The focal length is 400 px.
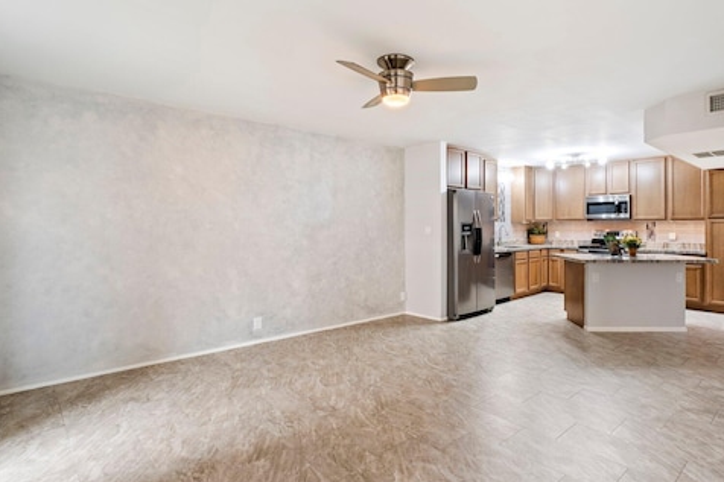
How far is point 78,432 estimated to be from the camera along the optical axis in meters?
2.80

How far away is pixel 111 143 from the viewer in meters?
3.78

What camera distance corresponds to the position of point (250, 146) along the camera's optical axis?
4530 millimetres

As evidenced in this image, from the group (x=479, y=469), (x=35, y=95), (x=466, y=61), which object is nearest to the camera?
(x=479, y=469)

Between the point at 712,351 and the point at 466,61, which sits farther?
the point at 712,351

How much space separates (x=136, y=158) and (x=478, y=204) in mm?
4243

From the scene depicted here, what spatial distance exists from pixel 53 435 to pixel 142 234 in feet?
5.74

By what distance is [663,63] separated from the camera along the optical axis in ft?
8.74

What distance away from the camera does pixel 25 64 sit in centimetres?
312

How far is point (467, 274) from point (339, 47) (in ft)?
12.6

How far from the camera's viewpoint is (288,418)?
9.38ft

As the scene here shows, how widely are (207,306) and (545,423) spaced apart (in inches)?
132

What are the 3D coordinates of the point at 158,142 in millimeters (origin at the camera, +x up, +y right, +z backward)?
(969, -1945, -3999)

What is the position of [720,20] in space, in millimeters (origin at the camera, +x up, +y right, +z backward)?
(1277, 2076, -2071)

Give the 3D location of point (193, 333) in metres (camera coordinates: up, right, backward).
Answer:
(-0.94, -1.69, -4.26)

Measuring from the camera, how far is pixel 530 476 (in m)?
2.07

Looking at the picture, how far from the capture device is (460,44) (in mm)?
2527

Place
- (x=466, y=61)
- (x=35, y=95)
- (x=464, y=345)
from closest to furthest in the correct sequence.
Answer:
(x=466, y=61), (x=35, y=95), (x=464, y=345)

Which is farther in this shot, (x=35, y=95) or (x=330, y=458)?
(x=35, y=95)

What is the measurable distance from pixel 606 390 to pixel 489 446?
1.39 m

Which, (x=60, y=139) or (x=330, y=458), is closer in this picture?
(x=330, y=458)

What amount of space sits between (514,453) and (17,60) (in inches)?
169

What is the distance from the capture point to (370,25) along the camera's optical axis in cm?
231
